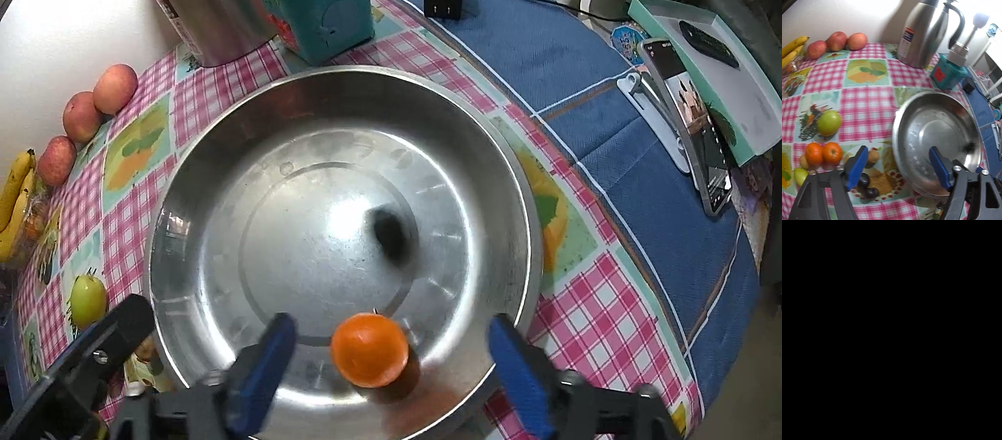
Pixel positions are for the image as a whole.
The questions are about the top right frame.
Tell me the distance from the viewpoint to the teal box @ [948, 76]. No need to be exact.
0.24 metres

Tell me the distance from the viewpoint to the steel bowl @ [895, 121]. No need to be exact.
0.18 metres

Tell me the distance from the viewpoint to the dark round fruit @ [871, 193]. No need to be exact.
0.12 metres

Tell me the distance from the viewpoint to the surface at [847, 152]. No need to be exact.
0.17 metres

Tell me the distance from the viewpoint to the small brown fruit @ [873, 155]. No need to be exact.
0.15 metres

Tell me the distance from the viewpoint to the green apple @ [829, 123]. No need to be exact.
0.15 metres

